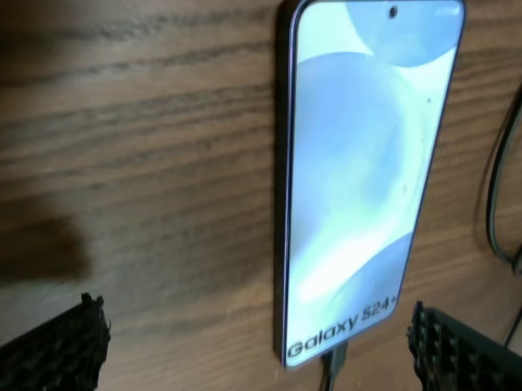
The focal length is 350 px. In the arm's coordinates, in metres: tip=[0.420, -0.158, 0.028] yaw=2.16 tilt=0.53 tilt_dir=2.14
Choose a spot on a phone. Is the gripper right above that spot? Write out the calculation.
Phone: at (365, 50)
Going straight down, the gripper lands at: (206, 251)
Gap right in the image ≈ 0.053 m
Gap up in the image ≈ 0.065 m
Image right, in the arm's axes = (cos(yaw), sin(yaw)) = (cos(2.16), sin(2.16)) = (-0.556, 0.831)
Image up, in the arm's axes = (-sin(yaw), cos(yaw)) = (-0.831, -0.556)
Move = gap right × image right + gap up × image up = 0.053 × (-0.556, 0.831) + 0.065 × (-0.831, -0.556) = (-0.083, 0.008) m
New position = tip + move = (0.420, -0.158) + (-0.083, 0.008) = (0.337, -0.150) m
Distance to move = √((-0.083)² + 0.008²) = 0.083 m
Lined up (within 0.02 m)? 0.083 ≥ 0.02, so no
